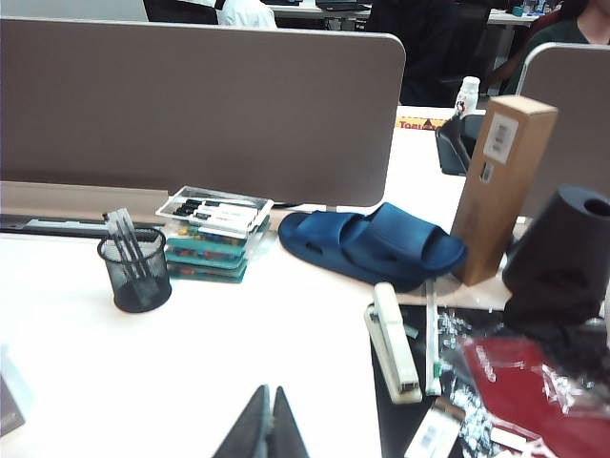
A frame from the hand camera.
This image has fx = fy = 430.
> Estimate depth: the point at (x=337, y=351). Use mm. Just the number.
589
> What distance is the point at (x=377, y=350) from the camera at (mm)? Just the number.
581
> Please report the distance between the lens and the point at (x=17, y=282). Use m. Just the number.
0.682
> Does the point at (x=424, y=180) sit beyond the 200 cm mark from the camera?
No.
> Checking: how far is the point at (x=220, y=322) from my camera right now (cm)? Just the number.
62.5
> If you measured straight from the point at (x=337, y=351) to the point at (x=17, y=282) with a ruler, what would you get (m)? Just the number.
0.511
